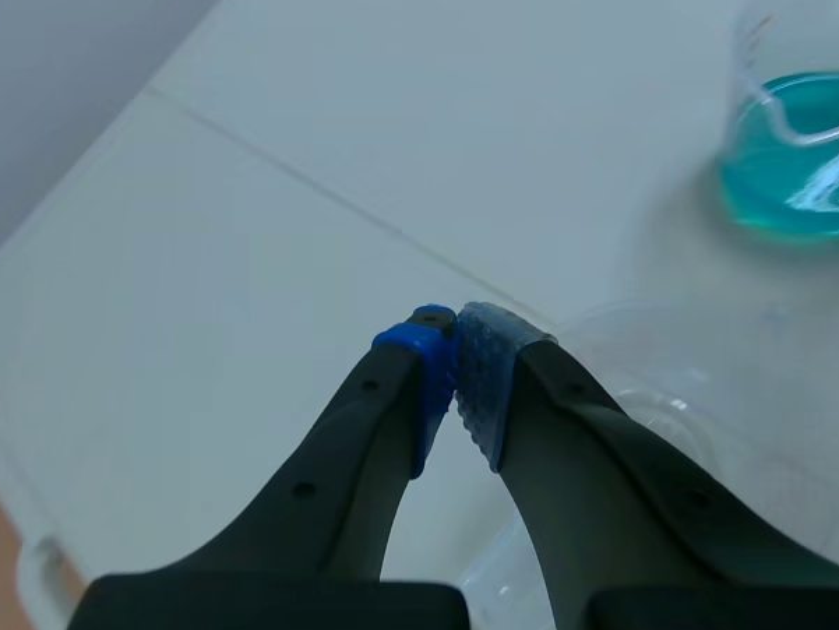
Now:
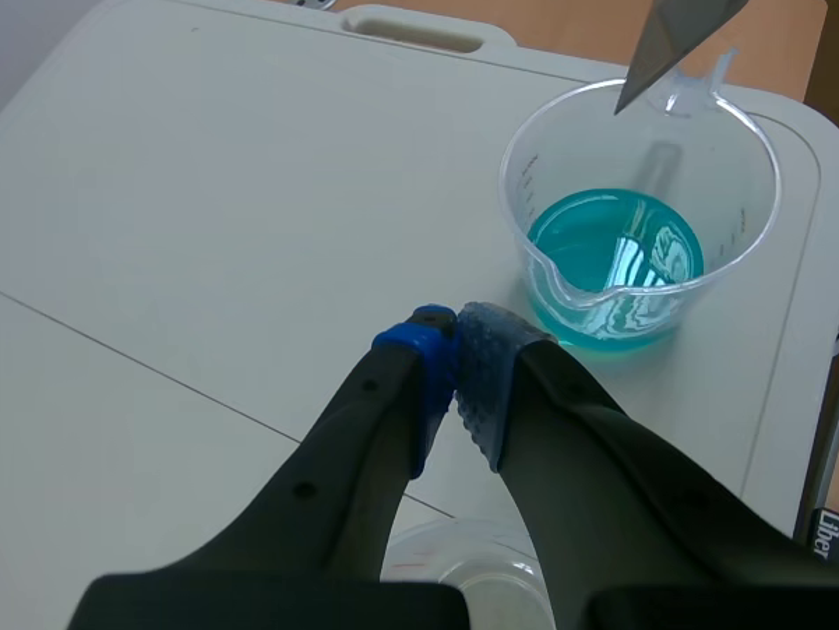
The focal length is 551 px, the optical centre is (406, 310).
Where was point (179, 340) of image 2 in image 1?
[356, 192]
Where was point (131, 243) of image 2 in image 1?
[320, 108]
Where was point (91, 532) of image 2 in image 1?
[269, 339]
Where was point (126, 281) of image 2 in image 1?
[313, 139]
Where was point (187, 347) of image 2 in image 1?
[363, 199]
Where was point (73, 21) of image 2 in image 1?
out of view
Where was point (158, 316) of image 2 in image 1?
[339, 171]
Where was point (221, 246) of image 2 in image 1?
[401, 115]
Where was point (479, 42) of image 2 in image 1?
out of view
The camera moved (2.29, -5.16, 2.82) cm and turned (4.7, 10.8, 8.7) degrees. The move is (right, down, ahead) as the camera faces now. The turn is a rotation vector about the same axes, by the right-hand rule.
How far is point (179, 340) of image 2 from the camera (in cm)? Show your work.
Same point in image 1: (356, 192)
Lens distortion: small
Corrected for the turn = (356, 192) rotated by (-4.7, -10.8, -8.7) degrees = (235, 252)
Disparity in y = 252 - 340 = -88 px
Pixels from centre = 252 - 310 = -58 px
Depth = (focal length · move down - pixels from centre · move ahead) / disparity = (551 · (-5.16) - (-58) · 2.82) / (-88) = (-2843.16 - (-163.56)) / (-88) = -2679.6 / (-88) = 30.4 cm
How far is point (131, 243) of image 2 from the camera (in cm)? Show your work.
Same point in image 1: (320, 108)
Lens distortion: small
Corrected for the turn = (320, 108) rotated by (-4.7, -10.8, -8.7) degrees = (185, 172)
Disparity in y = 172 - 243 = -71 px
Pixels from centre = 172 - 310 = -138 px
Depth = (focal length · move down - pixels from centre · move ahead) / disparity = (551 · (-5.16) - (-138) · 2.82) / (-71) = (-2843.16 - (-389.16)) / (-71) = -2454 / (-71) = 34.6 cm
